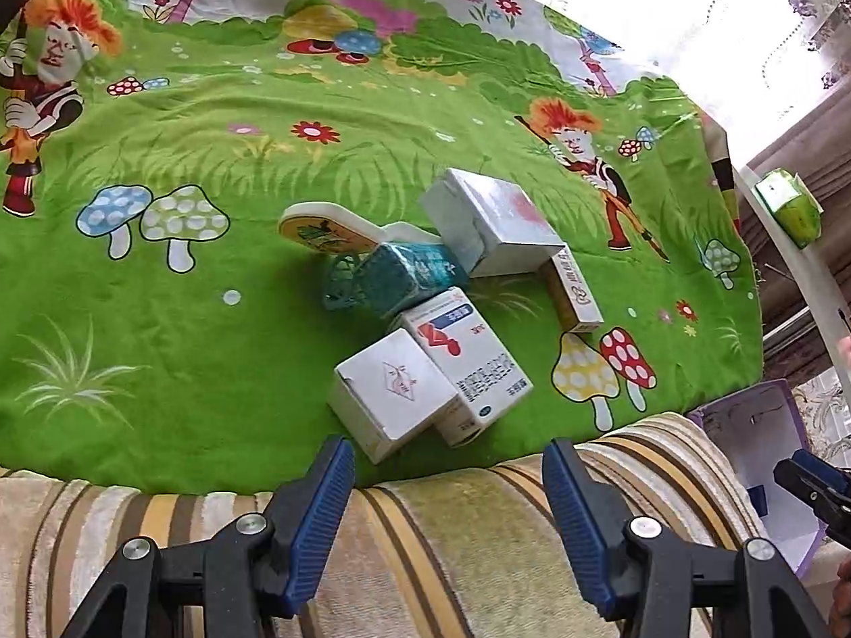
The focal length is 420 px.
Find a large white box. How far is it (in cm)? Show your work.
Location: (386, 393)
Edges: (358, 352), (418, 433)
Span in pixels = √((418 − 358)² + (433 − 352)²) = 101 px
True span ≈ 4.2 cm
Distance from the camera = focal length × true span ÷ span in pixels = 420 × 4.2 ÷ 101 = 17.5 cm
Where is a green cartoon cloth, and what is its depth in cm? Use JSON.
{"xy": [116, 317], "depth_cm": 16.7}
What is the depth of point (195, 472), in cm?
15.5
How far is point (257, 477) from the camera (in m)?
0.168
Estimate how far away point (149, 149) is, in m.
0.224
